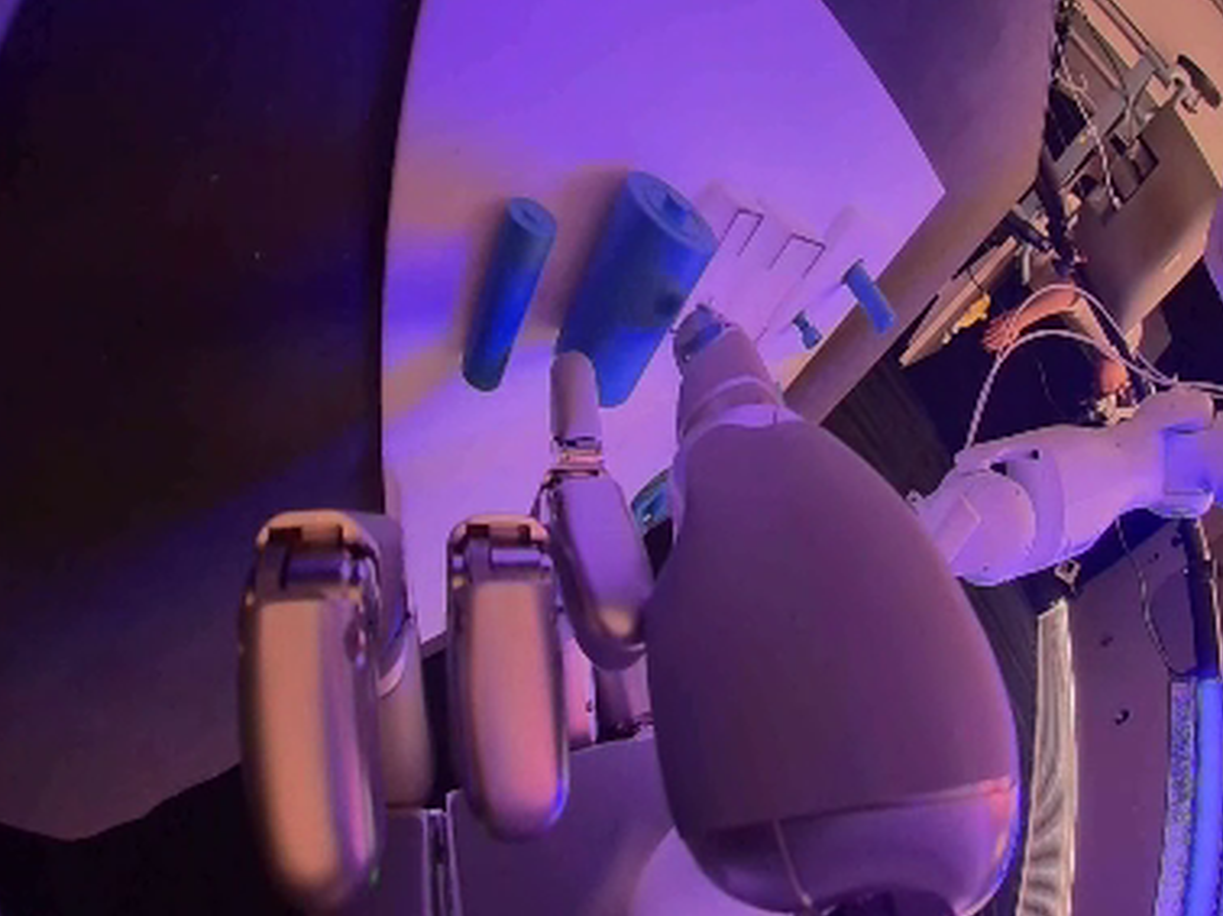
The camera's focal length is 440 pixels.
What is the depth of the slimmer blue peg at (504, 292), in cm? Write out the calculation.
Actual size: about 4.8 cm
Endpoints: (473, 387), (535, 203)
Apparent size = sqrt((535 - 473)^2 + (387 - 203)^2) = 194 px
Distance from the camera = focal length * actual size / apparent size = 440 * 4.8 / 194 = 10.9 cm
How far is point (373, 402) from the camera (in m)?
0.122
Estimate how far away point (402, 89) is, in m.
0.067
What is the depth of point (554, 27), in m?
0.074
